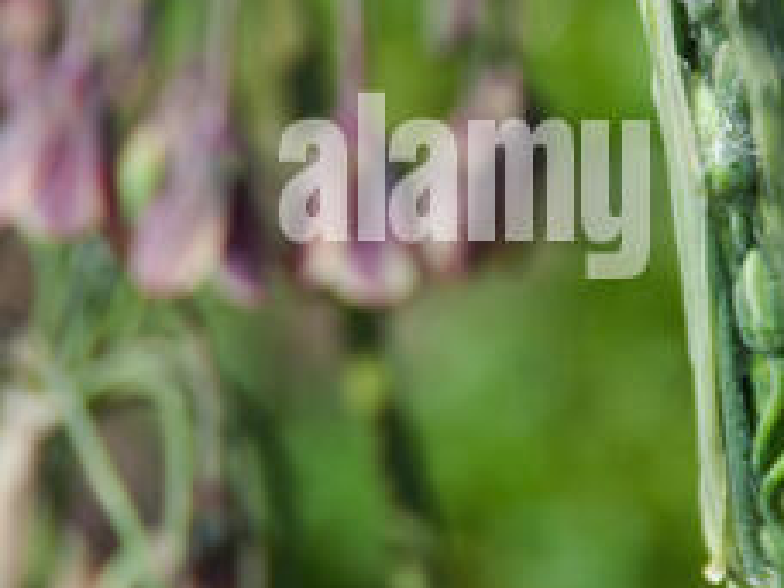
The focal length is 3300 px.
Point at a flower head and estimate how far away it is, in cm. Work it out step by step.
Pixel: (197, 208)
Endpoints: (187, 80), (201, 283)
Apparent size = sqrt((201 - 187)**2 + (283 - 80)**2) = 203 px
Physical size ~ 2.1 cm
Distance = focal length * physical size / apparent size = 3300 * 2.1 / 203 = 34.1 cm
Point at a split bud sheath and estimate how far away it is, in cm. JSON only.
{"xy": [734, 180], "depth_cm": 24.5}
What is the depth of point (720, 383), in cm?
25.2
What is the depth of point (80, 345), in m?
0.356
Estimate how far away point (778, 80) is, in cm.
24.2
